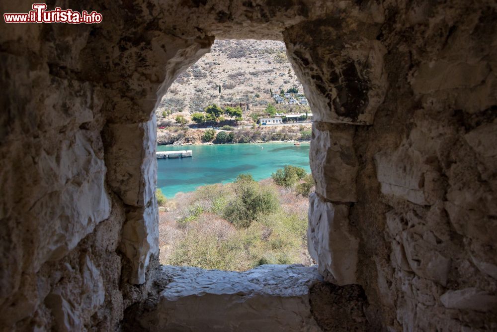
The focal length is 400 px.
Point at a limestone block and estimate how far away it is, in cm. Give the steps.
Position in the image: (70, 196)
Endpoints: (56, 259), (84, 131)
Span in pixels = sqrt((84 - 56)**2 + (259 - 131)**2) = 131 px
Real span ~ 40.0 cm
Depth = focal length * real span / span in pixels = 400 * 40.0 / 131 = 122.1 cm
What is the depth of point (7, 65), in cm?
109.7
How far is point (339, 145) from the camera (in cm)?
138.1
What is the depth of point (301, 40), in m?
1.322
